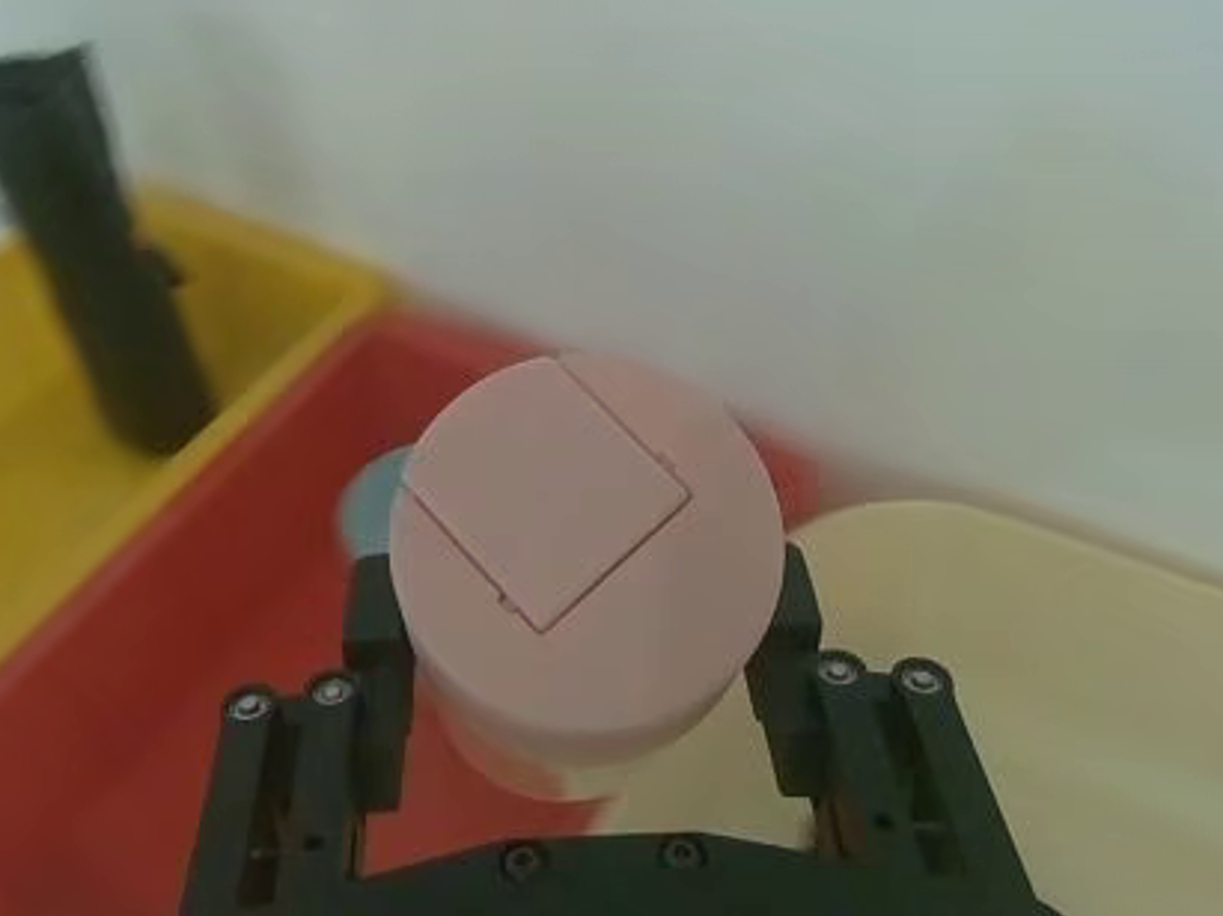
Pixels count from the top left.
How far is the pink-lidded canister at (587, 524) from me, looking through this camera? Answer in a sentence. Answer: From the viewpoint of this photo, the pink-lidded canister at (587, 524) is 6.1 inches away.
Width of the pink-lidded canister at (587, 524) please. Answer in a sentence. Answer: The breadth of the pink-lidded canister at (587, 524) is about 2.1 inches.
